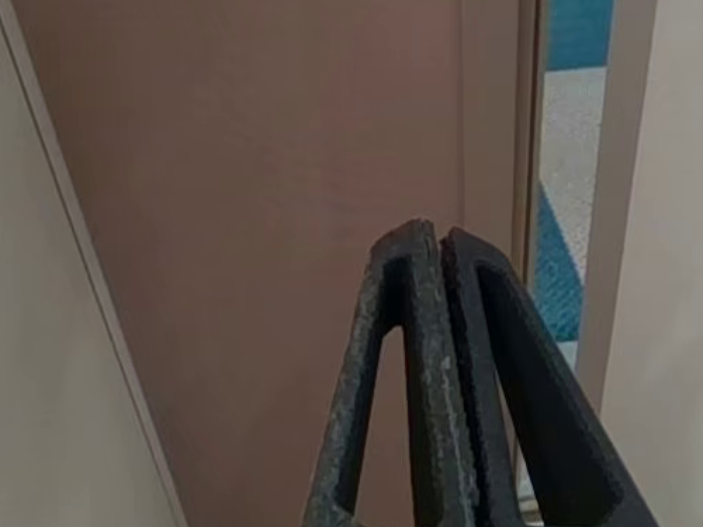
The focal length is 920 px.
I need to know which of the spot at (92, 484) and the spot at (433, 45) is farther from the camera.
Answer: spot at (433, 45)
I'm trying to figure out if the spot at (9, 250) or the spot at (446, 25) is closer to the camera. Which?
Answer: spot at (9, 250)
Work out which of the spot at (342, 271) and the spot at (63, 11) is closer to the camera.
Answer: spot at (63, 11)
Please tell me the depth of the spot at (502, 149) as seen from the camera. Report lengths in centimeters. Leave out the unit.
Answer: 64.5
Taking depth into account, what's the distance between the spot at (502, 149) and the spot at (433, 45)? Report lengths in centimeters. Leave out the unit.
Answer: 9.1
